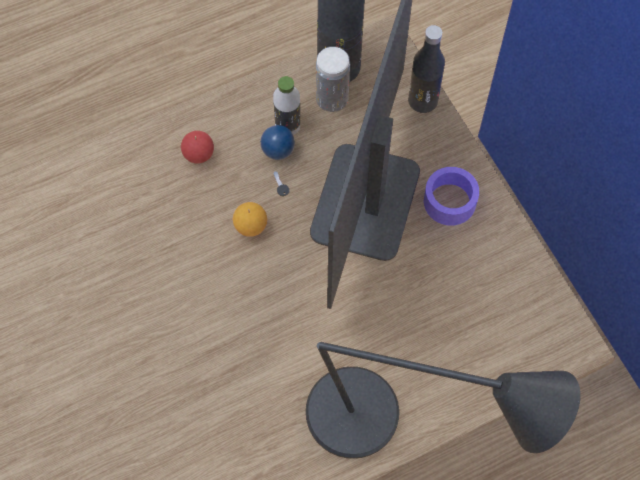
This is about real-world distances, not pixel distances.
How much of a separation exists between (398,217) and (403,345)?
0.825 feet

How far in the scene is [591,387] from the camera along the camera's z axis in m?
2.82

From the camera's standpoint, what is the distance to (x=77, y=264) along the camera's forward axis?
2.12m

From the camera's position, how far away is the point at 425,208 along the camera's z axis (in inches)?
85.19

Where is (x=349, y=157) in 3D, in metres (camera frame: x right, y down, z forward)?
(0.057, -0.159, 2.202)

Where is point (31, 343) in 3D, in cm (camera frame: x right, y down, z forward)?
(-51.9, 18.6, 205.2)

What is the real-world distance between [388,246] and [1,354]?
729 mm

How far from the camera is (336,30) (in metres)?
2.12

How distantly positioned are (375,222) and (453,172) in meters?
0.17

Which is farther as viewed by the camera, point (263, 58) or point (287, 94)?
point (263, 58)

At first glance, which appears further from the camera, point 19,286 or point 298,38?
point 298,38

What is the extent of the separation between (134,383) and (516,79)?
1.24 m

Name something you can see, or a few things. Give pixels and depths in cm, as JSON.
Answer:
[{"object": "monitor", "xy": [369, 176], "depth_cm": 201.7}, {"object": "jar", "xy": [332, 79], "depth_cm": 214.5}]

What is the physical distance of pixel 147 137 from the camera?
7.320 ft

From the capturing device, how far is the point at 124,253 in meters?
2.13

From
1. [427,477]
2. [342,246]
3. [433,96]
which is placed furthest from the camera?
[427,477]

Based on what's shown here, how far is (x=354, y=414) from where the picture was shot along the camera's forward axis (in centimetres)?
198.0

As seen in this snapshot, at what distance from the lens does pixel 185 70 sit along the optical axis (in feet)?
10.52
